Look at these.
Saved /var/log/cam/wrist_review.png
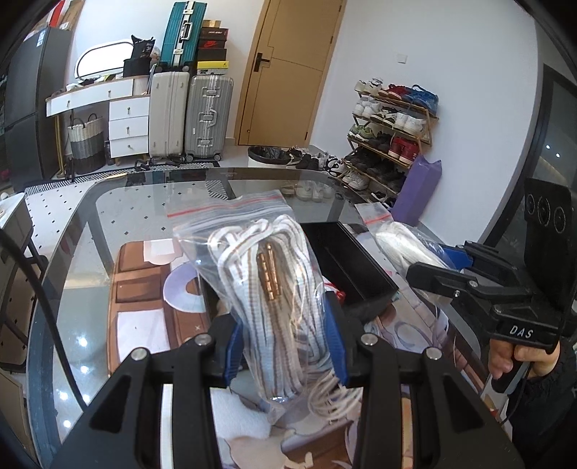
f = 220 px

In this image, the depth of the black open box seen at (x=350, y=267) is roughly 256 mm.
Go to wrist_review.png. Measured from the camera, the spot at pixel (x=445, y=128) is 1137 mm away.
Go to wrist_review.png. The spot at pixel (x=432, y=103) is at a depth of 1056 mm.
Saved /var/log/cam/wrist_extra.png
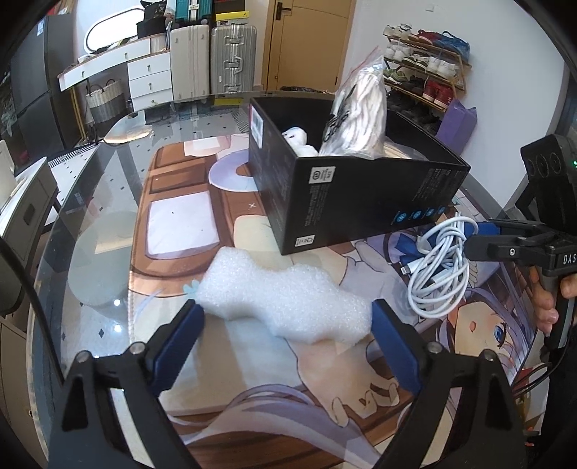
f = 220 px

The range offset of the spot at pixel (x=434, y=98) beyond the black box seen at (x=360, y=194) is 881 mm.
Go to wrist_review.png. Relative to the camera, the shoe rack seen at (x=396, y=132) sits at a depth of 1336 mm.
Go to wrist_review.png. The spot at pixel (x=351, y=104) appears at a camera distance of 1880 mm.
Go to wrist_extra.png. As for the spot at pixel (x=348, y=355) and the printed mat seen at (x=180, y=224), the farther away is the printed mat seen at (x=180, y=224).
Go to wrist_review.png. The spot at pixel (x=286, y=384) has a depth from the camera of 91 mm.
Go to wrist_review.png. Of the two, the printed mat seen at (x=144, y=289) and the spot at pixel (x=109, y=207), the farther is the spot at pixel (x=109, y=207).
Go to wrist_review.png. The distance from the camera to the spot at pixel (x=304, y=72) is 1932 mm.
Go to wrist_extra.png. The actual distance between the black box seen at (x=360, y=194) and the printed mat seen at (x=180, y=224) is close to 133 mm.
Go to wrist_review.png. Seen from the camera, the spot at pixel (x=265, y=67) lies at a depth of 1752 mm.
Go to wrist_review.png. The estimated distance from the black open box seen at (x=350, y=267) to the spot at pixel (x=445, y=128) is 1601 mm.
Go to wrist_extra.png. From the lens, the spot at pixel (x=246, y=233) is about 161 mm away.
